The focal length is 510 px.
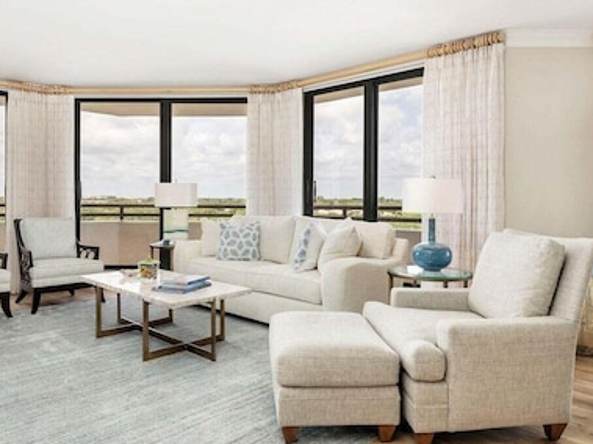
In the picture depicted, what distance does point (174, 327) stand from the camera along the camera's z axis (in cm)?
422

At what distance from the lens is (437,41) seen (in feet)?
14.7

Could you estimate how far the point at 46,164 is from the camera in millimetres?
6023

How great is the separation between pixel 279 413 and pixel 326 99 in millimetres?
4350

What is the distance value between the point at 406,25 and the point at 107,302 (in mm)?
3924

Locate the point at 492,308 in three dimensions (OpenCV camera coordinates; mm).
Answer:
(1009, 446, 2686)

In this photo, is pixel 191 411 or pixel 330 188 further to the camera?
pixel 330 188

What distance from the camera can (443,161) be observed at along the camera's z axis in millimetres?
4564

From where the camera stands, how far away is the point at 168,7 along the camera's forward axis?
3561 mm

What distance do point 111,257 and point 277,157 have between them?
2.76 meters

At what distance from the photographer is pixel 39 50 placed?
4590 mm

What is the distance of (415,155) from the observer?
5.20 m

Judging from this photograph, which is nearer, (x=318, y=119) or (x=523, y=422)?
(x=523, y=422)

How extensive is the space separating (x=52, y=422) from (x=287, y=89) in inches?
175

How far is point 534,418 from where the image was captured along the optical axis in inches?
90.9

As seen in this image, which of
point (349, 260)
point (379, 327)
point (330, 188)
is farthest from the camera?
point (330, 188)

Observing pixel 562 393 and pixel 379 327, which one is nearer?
pixel 562 393

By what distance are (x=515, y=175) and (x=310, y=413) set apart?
300 cm

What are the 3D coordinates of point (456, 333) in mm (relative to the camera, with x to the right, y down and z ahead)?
(684, 478, 2232)

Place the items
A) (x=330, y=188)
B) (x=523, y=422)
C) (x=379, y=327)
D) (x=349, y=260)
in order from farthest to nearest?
(x=330, y=188), (x=349, y=260), (x=379, y=327), (x=523, y=422)

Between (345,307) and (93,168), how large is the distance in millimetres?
4218

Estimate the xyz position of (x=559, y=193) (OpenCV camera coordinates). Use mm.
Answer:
(2180, -246, 4296)

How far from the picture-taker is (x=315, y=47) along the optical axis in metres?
4.64
